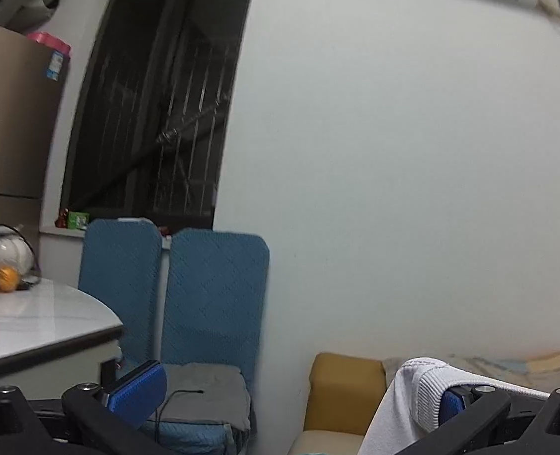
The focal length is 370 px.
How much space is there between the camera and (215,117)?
140.6 centimetres

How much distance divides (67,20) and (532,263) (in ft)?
8.262

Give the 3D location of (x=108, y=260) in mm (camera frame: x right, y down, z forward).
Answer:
(-650, 109, 1299)

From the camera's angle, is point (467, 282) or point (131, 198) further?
point (131, 198)

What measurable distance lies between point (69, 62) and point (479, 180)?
1899mm

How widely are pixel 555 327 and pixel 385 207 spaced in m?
0.720

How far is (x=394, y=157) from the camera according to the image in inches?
45.30

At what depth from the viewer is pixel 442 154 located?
111.0 centimetres

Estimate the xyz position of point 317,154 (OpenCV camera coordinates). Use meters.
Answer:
(0.123, -0.244, 1.219)

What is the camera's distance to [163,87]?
153.7 centimetres

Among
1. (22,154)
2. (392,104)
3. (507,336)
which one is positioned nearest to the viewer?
(507,336)

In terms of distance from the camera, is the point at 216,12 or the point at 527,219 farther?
the point at 216,12

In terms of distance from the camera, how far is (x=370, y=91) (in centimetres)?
118.4

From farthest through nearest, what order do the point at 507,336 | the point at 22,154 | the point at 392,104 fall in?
the point at 22,154, the point at 392,104, the point at 507,336

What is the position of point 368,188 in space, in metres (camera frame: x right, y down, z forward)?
(0.282, -0.127, 1.165)

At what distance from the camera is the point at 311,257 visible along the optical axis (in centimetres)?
119.8

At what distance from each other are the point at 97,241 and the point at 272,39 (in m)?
1.019

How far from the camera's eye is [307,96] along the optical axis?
124.1 cm

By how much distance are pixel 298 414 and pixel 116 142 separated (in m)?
1.382

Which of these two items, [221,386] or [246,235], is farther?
[246,235]

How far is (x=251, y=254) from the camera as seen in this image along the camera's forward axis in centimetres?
123.0

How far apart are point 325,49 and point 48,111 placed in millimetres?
1307

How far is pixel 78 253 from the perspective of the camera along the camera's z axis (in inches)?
58.43
